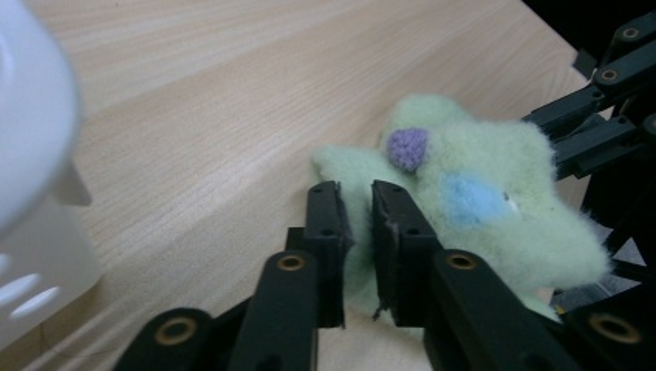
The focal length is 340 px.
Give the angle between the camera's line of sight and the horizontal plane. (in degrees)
around 54 deg
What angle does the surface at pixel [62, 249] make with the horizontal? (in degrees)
around 87 deg
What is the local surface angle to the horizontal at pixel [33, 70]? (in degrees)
around 2 deg
